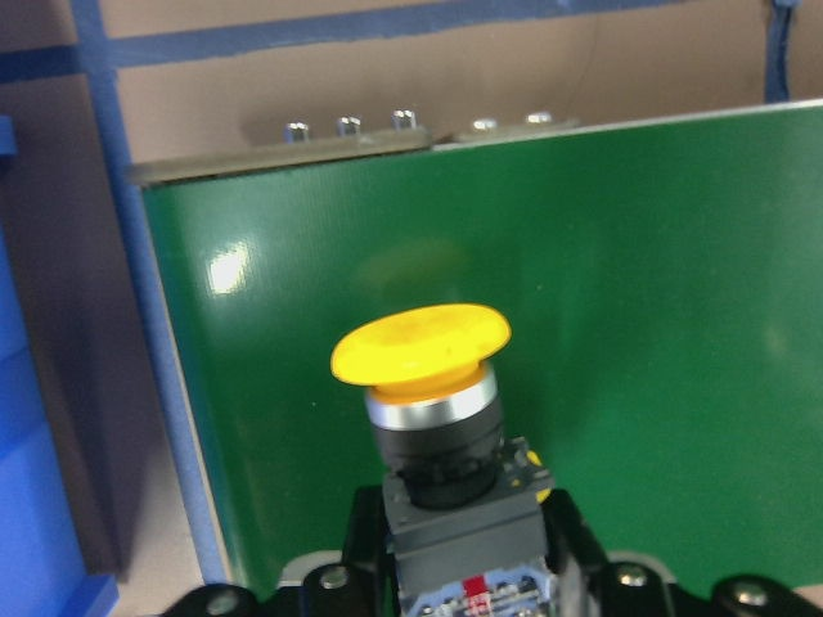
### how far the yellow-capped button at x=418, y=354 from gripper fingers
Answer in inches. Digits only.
2.2

